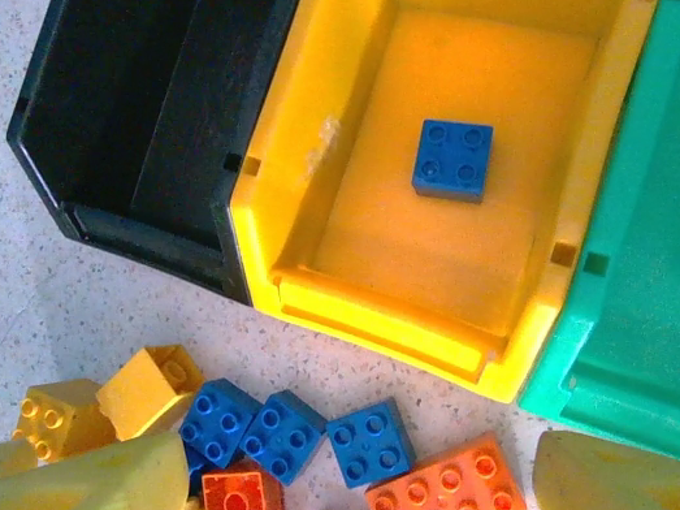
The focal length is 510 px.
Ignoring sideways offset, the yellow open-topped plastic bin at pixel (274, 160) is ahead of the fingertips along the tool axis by 5.0 inches.
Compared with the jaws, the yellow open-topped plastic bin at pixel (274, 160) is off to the left.
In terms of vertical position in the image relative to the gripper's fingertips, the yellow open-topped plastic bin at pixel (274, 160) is further up.
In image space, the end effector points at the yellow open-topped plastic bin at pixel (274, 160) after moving up.
